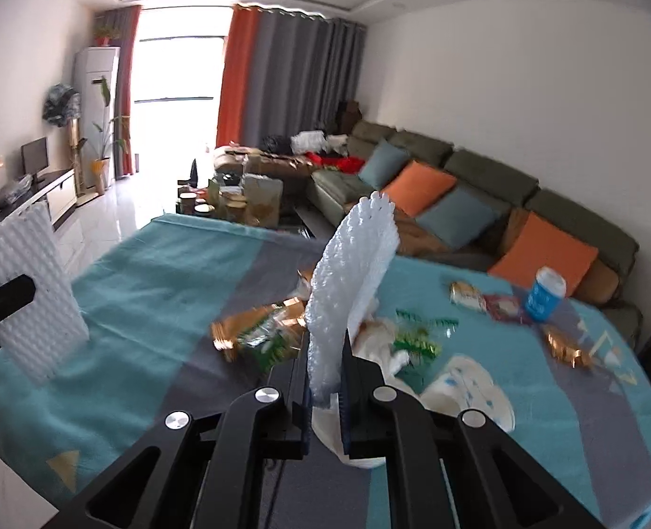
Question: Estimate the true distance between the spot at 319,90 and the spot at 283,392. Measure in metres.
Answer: 4.01 m

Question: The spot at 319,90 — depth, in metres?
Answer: 3.33 m

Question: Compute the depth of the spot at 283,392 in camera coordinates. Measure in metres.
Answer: 0.08 m

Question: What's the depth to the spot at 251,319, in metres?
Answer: 0.26 m

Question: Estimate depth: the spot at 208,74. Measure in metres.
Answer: 2.94 m

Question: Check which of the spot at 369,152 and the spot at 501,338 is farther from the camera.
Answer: the spot at 369,152

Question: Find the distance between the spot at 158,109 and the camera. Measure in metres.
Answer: 2.95 m

